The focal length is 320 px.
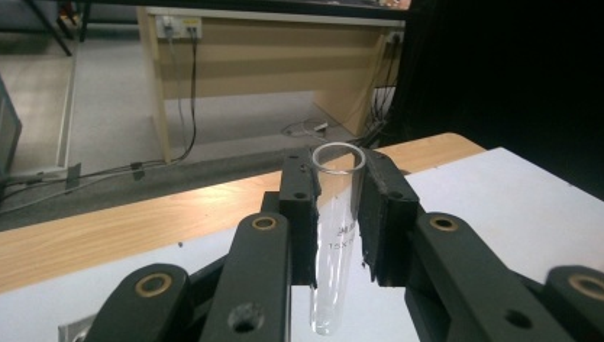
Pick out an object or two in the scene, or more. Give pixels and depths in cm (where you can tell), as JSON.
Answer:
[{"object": "clear glass test tube", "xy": [333, 251]}, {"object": "desk", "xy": [271, 47], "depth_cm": 148.0}]

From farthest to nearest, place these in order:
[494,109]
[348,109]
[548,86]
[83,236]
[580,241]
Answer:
1. [348,109]
2. [494,109]
3. [548,86]
4. [580,241]
5. [83,236]

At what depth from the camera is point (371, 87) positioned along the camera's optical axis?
1848 millimetres

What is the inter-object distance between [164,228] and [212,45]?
46.54 inches

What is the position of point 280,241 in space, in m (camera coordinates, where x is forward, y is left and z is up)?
(0.068, 0.005, -0.015)

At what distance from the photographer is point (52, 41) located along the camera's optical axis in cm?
290.4

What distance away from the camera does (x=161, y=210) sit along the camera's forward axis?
38.1 centimetres

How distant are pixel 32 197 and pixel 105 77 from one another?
1.432m

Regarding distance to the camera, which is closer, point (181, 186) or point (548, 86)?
point (548, 86)

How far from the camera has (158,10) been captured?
1178 millimetres

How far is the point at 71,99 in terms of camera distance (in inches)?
78.83

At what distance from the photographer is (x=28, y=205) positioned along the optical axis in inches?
48.14

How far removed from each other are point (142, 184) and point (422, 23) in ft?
4.569

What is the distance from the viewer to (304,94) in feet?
8.237

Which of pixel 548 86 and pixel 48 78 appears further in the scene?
pixel 48 78

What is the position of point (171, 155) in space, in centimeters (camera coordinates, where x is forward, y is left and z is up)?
(159.9, 66.3, 7.8)

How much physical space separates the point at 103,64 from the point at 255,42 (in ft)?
6.122

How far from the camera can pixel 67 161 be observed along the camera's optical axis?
1.475m
